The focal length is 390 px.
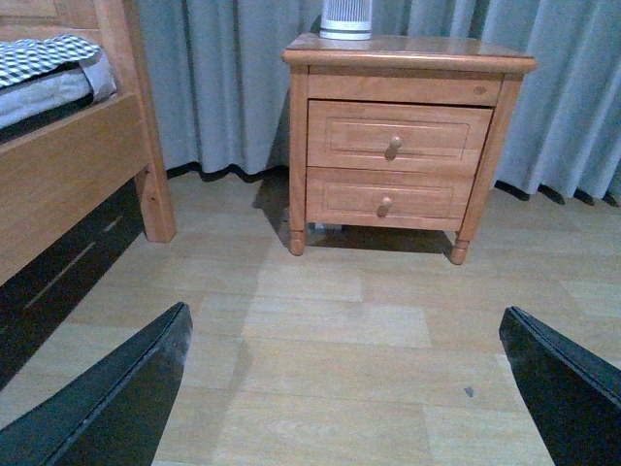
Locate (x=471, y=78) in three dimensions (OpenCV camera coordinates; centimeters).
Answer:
(30.8, -30.7, 73.6)

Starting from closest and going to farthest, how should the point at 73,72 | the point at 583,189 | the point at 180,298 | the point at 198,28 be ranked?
the point at 73,72 < the point at 180,298 < the point at 198,28 < the point at 583,189

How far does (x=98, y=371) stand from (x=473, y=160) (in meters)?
0.869

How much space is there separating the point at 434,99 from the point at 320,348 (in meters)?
0.533

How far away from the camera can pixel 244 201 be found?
1246 mm

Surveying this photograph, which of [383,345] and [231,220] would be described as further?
[231,220]

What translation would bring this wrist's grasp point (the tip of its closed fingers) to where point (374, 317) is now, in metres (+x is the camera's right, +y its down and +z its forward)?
(0.126, 0.146, 0.716)

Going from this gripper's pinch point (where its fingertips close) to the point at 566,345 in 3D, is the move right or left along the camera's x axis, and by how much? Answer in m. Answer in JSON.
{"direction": "right", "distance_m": 0.046}

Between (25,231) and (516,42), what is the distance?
1.170m

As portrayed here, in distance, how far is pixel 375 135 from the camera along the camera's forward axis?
0.818m

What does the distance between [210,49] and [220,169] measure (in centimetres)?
37.2

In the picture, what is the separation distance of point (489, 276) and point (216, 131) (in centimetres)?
89.3

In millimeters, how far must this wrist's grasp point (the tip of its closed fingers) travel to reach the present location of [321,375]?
623

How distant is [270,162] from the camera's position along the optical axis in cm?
127.4

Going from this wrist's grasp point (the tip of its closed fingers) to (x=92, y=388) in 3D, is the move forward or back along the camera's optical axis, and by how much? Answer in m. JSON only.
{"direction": "back", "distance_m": 0.033}

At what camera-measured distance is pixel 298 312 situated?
0.825m

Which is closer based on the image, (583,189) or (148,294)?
(148,294)

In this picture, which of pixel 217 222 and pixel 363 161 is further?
pixel 217 222

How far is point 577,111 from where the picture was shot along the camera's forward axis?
3.768 ft

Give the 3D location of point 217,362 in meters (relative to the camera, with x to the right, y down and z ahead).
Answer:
(-0.168, 0.225, 0.702)

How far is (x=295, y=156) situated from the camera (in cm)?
84.3

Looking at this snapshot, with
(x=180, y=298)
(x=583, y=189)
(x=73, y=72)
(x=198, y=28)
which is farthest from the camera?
(x=583, y=189)

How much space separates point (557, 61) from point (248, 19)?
0.857 metres

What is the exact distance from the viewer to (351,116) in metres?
0.801

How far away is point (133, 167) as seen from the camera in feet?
2.623

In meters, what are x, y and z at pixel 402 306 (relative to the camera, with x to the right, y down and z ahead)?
(0.202, 0.149, 0.852)

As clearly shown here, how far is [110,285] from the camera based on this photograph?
86.6cm
